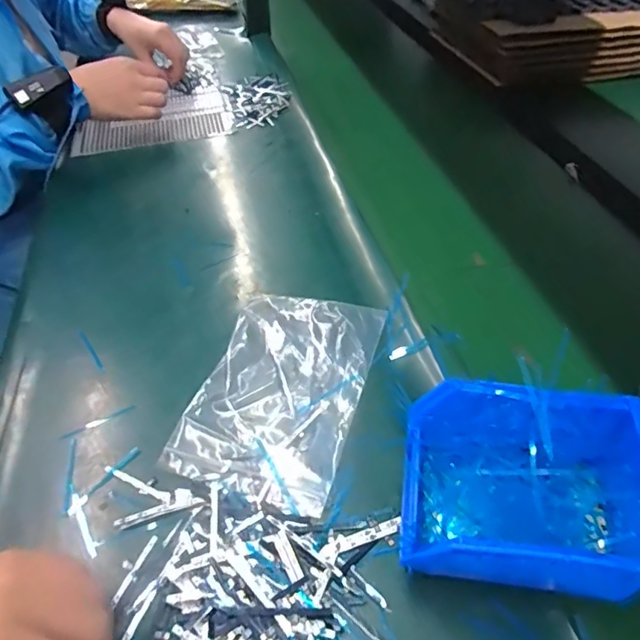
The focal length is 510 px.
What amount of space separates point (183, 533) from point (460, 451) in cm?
19.0

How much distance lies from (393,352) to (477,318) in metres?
0.743

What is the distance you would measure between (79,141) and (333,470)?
0.609 m

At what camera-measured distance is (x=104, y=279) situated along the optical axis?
54.1 centimetres

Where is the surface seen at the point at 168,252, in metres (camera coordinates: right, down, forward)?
(-0.165, -0.073, 0.560)

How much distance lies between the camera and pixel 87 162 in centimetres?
70.0

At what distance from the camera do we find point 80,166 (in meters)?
0.697

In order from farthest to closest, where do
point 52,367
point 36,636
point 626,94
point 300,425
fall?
point 626,94
point 52,367
point 300,425
point 36,636

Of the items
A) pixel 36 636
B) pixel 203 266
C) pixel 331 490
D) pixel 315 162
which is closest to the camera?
pixel 36 636

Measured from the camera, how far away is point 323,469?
361 mm

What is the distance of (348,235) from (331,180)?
0.333ft

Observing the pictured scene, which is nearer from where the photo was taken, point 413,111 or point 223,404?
point 223,404

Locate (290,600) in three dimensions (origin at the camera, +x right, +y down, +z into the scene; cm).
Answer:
(-1.7, 16.3, 29.9)

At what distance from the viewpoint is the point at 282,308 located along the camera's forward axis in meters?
0.470

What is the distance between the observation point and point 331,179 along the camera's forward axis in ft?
2.005

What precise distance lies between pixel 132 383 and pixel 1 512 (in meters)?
0.124

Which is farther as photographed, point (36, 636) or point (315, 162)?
point (315, 162)

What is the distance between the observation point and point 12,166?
0.607m

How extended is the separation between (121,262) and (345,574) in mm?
399

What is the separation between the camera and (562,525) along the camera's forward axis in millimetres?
306

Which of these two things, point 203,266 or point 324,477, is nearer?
point 324,477

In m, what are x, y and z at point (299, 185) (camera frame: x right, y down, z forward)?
(-0.025, -0.164, 0.616)

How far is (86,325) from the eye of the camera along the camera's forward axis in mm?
493
